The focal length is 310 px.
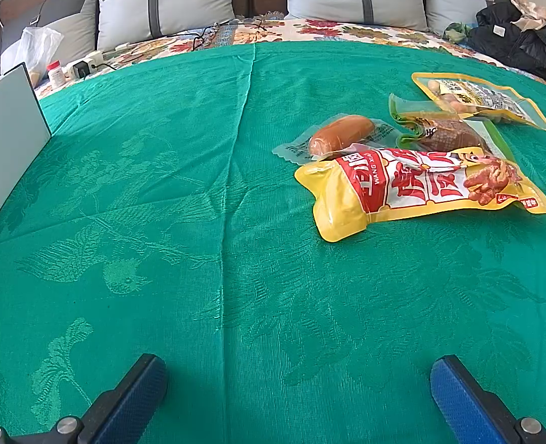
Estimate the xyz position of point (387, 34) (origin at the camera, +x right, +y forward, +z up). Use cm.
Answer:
(36.0, 86.2, 64.6)

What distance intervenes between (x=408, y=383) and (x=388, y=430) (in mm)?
21

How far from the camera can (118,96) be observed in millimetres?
335

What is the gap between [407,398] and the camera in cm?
9.4

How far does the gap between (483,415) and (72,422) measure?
114mm

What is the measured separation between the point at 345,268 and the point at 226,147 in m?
0.126

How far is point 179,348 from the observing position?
4.54 inches

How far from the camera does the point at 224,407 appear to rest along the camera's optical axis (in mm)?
98

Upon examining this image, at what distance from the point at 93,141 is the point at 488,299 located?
32.6 centimetres

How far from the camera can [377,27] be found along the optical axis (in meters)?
0.948

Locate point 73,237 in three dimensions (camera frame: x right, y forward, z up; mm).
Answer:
(-126, 167, -5)

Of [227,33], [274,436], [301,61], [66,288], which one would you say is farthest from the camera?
[227,33]

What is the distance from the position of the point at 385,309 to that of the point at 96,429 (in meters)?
0.116

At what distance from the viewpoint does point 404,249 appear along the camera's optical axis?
144mm

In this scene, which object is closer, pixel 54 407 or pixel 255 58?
pixel 54 407

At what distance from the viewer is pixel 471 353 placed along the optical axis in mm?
103

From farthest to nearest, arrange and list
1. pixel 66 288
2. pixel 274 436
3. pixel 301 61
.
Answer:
pixel 301 61
pixel 66 288
pixel 274 436

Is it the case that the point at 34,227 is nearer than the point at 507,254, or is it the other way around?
the point at 507,254

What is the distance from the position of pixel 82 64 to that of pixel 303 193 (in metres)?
0.993

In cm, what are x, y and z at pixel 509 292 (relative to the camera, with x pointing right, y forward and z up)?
(11.9, 12.1, -3.1)

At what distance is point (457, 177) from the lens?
15.4 cm

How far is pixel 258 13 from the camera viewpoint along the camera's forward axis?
1.101m

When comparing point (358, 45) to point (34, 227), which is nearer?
point (34, 227)
